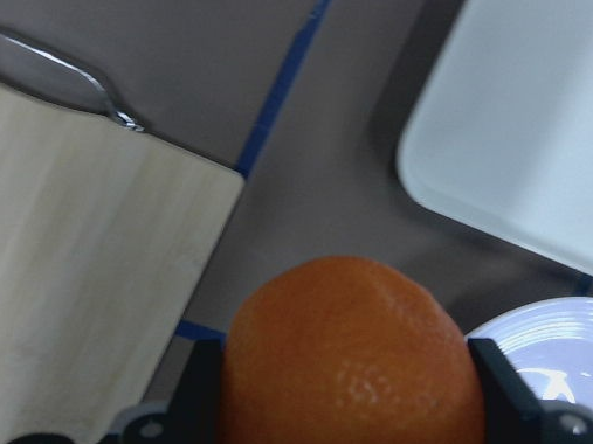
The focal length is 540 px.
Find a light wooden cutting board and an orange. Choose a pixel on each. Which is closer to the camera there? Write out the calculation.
Light wooden cutting board: pixel (73, 227), depth ≈ 28.0 cm
Orange: pixel (345, 355), depth ≈ 11.8 cm
Depths: 11.8 < 28.0
Closer: orange
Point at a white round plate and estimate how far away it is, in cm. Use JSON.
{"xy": [590, 352], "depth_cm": 33.2}
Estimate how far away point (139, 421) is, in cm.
10.9
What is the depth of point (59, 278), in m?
0.283
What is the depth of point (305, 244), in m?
0.309
